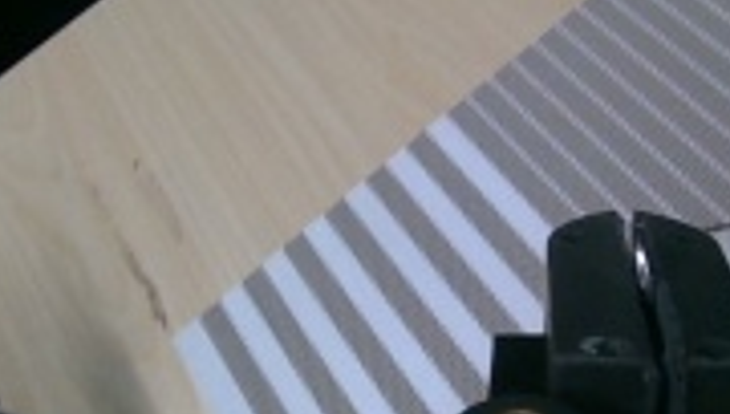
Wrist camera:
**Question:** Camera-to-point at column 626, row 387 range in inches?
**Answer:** 2.9

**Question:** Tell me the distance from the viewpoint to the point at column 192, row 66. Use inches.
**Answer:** 18.4

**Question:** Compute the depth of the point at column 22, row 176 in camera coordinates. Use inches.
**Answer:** 19.0

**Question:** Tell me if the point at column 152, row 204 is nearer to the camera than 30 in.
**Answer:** yes

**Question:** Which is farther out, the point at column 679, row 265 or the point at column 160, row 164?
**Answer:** point at column 160, row 164

